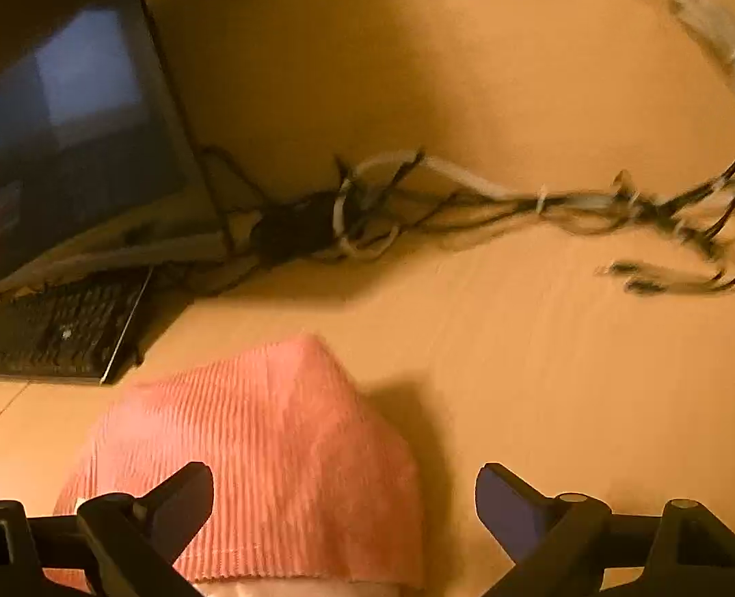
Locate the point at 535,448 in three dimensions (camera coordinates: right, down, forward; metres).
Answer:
(0.093, 0.081, 0.265)

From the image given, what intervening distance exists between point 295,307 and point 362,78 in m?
0.233

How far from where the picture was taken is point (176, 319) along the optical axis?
0.535 m

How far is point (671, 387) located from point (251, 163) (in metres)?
0.496

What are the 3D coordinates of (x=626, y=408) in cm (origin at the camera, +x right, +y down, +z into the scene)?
(15.0, 6.0, 26.4)

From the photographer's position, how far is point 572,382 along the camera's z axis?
0.294 m

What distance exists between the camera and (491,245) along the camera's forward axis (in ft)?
1.464

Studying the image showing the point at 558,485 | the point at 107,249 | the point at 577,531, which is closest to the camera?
the point at 577,531

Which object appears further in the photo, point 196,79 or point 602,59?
point 196,79

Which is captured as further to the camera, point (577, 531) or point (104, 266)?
point (104, 266)

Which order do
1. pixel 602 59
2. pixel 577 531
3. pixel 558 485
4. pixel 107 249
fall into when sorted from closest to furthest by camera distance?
pixel 577 531, pixel 558 485, pixel 602 59, pixel 107 249

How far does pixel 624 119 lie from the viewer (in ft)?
1.273

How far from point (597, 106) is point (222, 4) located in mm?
389

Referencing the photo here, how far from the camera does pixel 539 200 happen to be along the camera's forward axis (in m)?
0.442

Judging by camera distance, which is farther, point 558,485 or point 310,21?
point 310,21

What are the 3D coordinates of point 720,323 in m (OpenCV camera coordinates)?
(0.237, 0.011, 0.285)

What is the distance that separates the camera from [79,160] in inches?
15.97

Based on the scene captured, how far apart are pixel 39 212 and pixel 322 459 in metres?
0.466

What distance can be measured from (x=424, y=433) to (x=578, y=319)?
5.35 inches

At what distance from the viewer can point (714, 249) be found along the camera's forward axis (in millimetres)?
339

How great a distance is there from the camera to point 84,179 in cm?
41.4

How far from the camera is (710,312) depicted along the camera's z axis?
29.6cm

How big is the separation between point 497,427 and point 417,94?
32.1cm
